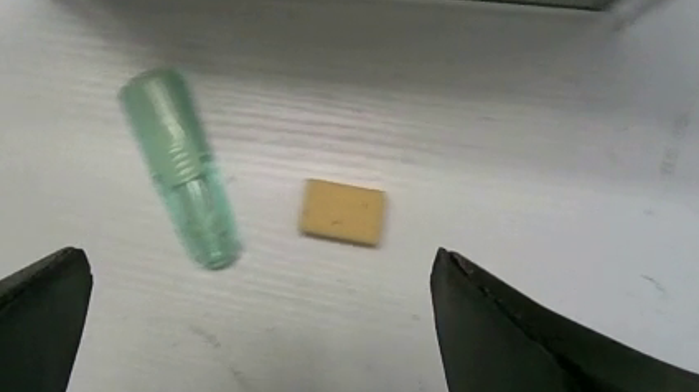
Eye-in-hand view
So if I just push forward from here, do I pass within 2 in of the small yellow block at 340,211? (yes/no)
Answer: No.
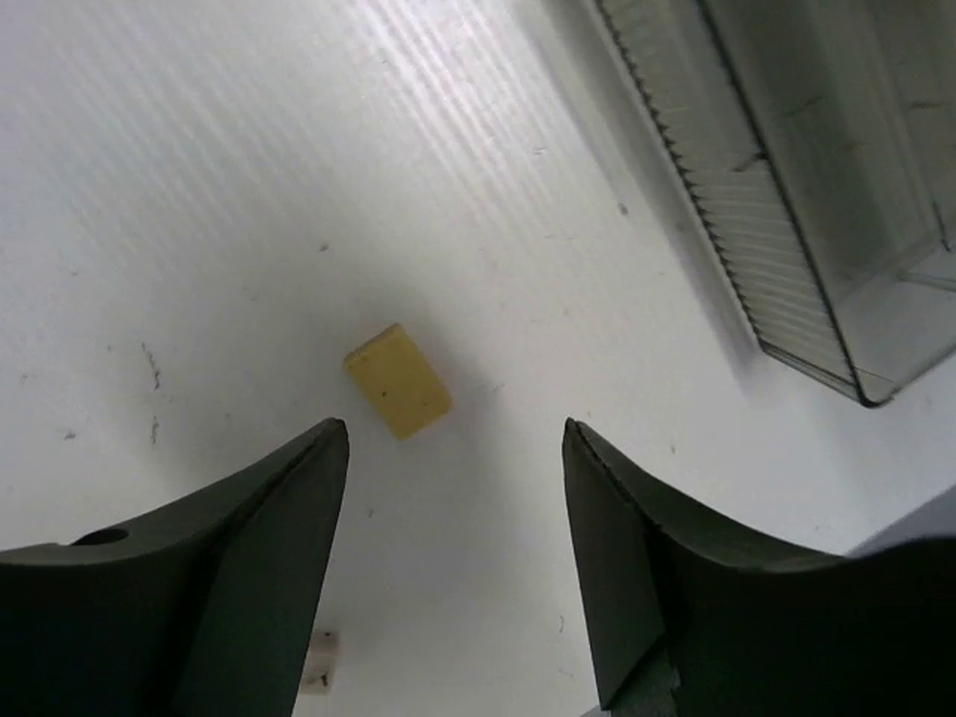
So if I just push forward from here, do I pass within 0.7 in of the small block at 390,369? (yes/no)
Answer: No.
